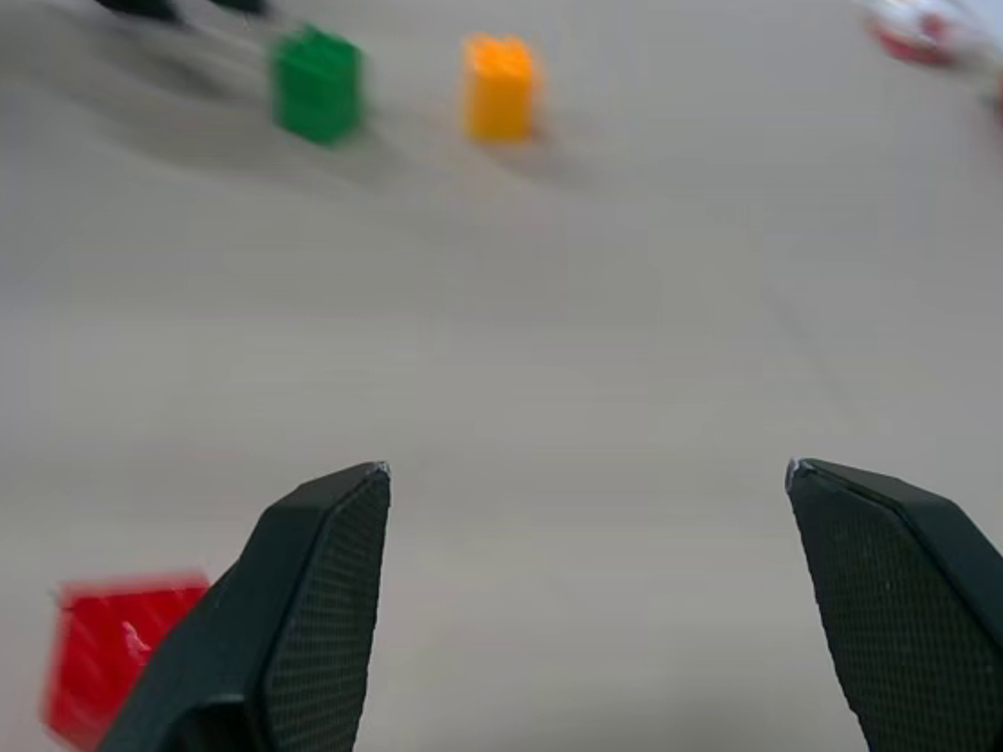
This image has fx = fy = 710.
<question>Is the yellow-orange cube at pixel (502, 64)'s width under 2 cm? True or false?</question>
<answer>false</answer>
<question>how wide would u say the green cube at pixel (318, 67) is
[centimetres] Just the number.</question>
<answer>3.9</answer>
<question>What distance separates the yellow-orange cube at pixel (502, 64) from the green cube at pixel (318, 67) (centimetres)? Just the number.</question>
<answer>8.7</answer>
<question>Say the depth of the green cube at pixel (318, 67). [centimetres] Just the number.</question>
<answer>30.6</answer>
<question>From this vantage point, how far off is the yellow-orange cube at pixel (502, 64) (centimetres)? Just the number.</question>
<answer>33.8</answer>
